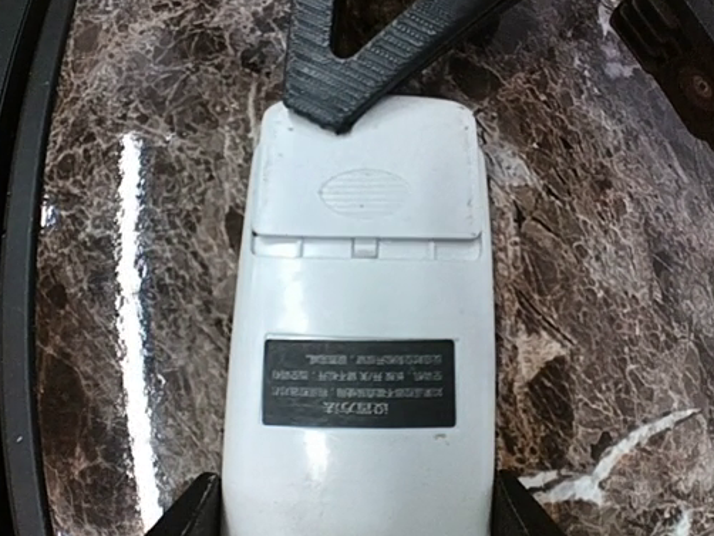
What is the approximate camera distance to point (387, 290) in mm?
95

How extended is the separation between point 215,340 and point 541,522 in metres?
0.08

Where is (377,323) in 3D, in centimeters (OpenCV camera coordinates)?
(0.4, 1.1, 9.3)

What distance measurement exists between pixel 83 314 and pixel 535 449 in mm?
117

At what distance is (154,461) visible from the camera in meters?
0.10

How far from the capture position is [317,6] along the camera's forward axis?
9.1 centimetres

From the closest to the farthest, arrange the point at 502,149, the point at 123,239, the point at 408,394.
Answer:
the point at 408,394 → the point at 123,239 → the point at 502,149

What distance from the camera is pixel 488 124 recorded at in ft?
0.45

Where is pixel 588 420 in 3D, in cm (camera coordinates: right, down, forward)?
(6.2, 4.1, 11.7)

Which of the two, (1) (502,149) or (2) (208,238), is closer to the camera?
(2) (208,238)

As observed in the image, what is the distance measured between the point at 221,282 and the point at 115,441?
0.05m

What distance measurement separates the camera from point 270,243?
0.322ft

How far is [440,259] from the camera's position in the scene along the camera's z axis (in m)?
0.10

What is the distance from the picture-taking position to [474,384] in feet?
0.29

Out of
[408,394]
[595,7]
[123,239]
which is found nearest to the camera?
[408,394]

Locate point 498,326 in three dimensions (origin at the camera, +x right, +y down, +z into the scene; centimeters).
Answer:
(3.6, 1.5, 12.1)

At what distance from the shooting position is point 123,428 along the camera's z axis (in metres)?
0.10

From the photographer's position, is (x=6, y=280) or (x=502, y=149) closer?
(x=6, y=280)

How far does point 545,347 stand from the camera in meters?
0.12

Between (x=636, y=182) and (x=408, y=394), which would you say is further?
(x=636, y=182)

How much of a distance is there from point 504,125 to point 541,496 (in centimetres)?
10.6

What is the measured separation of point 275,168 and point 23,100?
0.09 m

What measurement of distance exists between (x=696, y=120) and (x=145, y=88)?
160 millimetres
